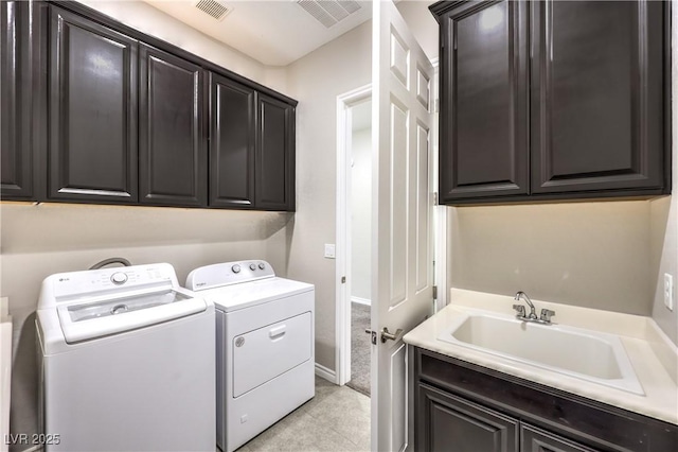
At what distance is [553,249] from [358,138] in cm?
350

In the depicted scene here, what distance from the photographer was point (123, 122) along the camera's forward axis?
63.6 inches

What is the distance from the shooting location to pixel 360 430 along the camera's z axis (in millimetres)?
1843

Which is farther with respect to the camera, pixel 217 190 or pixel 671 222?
pixel 217 190

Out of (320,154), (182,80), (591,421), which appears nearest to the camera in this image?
(591,421)

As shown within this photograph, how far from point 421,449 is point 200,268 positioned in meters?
1.71

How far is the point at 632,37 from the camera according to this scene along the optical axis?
1035 mm

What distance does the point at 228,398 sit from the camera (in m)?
1.64

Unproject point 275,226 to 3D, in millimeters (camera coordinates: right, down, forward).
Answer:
(-616, 5, 2795)

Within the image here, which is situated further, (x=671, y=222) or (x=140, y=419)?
(x=140, y=419)

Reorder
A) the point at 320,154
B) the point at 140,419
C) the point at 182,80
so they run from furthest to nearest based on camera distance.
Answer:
the point at 320,154
the point at 182,80
the point at 140,419

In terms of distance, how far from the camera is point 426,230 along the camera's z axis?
1609 mm

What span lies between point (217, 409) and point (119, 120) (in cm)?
175

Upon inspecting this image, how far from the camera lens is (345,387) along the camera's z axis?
2340 mm

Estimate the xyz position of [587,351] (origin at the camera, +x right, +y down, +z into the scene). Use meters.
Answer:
(1.12, 0.57, 1.29)

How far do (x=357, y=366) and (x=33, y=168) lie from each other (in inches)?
102

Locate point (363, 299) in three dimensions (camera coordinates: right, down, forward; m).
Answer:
(0.40, 1.18, 4.59)

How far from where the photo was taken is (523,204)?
1457 mm

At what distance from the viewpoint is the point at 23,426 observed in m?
1.54

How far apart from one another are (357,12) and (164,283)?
230 cm

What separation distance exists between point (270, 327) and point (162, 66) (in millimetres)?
1765

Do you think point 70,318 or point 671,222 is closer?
point 671,222

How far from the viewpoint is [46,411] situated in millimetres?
1066
